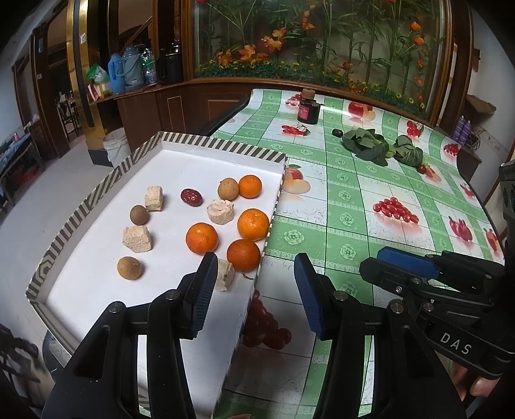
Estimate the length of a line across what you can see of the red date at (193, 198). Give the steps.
Actual span ≈ 3.0 cm
Edge pixels: (181, 191), (202, 203)
Apparent span = √((202 − 181)² + (203 − 191)²) = 24 px
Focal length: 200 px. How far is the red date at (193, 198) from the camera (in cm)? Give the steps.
Depth = focal length × actual span / apparent span = 200 × 3.0 / 24 = 25.0 cm
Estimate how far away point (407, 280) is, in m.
0.092
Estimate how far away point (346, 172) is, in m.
0.323
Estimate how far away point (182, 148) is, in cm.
30.8
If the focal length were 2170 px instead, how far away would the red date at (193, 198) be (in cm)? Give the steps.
Depth = focal length × actual span / apparent span = 2170 × 3.0 / 24 = 271.2 cm
